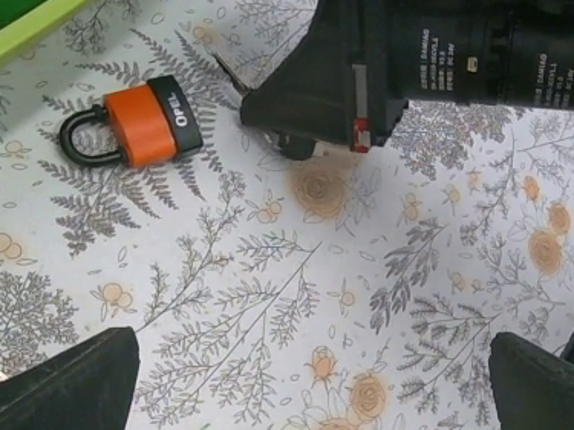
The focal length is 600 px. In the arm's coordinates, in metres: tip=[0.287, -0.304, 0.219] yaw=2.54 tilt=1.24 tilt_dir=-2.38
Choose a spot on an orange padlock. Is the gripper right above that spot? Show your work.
Orange padlock: pixel (150, 117)
Going straight down, the gripper lands at: (121, 404)
Error right in the image ≈ -0.006 m, after correcting for the viewing angle (in raw pixels, the point is right of the landing spot)
Error up in the image ≈ 0.151 m
Image right, in the arm's axes = (cos(yaw), sin(yaw)) = (cos(2.54), sin(2.54)) = (-0.824, 0.566)
Image up, in the arm's axes = (-sin(yaw), cos(yaw)) = (-0.566, -0.824)
Move = error right * image right + error up * image up = -0.006 * (-0.824, 0.566) + 0.151 * (-0.566, -0.824) = (-0.081, -0.128) m
New position = tip + move = (0.287, -0.304) + (-0.081, -0.128) = (0.206, -0.432) m
Length of the move = sqrt((-0.081)^2 + (-0.128)^2) = 0.151 m
Lined up (within 0.02 m)? 0.151 >= 0.02, so no
